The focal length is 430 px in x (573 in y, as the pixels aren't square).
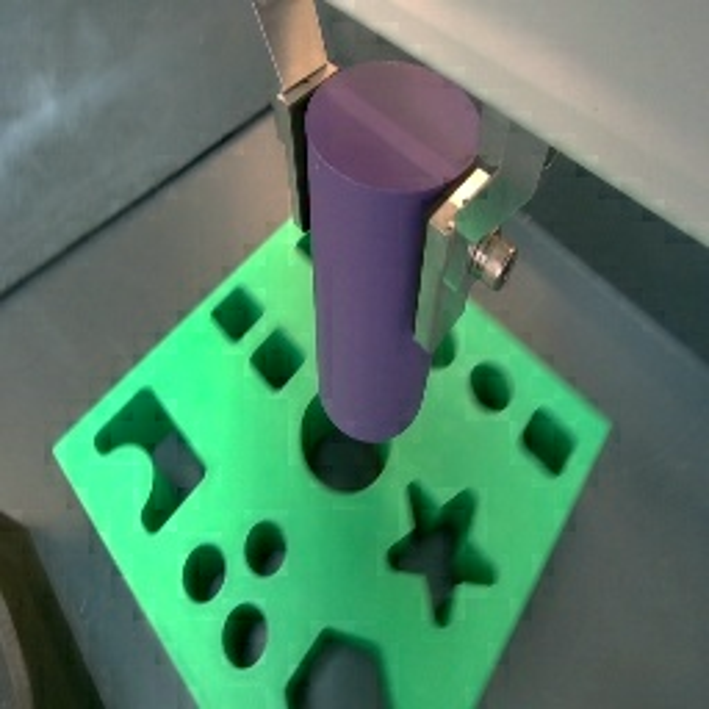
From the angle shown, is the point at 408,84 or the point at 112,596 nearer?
the point at 408,84

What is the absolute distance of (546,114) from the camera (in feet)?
0.233

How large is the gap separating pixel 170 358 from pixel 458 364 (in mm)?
179

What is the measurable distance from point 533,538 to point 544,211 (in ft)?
0.771

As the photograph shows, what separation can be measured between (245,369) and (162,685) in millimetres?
141

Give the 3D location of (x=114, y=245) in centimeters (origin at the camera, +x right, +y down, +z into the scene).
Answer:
(-20.1, -7.1, 37.3)

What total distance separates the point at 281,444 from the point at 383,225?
15.4 centimetres

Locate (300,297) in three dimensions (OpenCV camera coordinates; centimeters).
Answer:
(-3.1, -2.8, 28.9)

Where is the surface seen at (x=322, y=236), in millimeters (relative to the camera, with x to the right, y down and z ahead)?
(-7, -26, 128)

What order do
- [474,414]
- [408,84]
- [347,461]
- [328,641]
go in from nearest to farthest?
[408,84] → [328,641] → [474,414] → [347,461]

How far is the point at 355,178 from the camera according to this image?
4.32 inches

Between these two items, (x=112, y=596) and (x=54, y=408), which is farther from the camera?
(x=54, y=408)

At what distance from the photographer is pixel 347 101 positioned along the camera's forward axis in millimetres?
126

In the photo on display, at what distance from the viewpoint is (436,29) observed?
0.078 m

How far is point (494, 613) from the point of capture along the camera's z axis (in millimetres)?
211

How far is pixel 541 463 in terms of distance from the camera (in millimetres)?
278

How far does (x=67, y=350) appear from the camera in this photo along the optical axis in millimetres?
328

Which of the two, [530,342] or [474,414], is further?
[530,342]

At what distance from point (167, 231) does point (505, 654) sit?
1.161 ft

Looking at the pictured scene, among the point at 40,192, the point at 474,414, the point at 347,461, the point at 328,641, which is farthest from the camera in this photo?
the point at 40,192

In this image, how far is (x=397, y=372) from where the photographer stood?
0.153 meters

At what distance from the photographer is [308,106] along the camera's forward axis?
4.91 inches

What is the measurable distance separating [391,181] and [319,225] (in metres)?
0.026
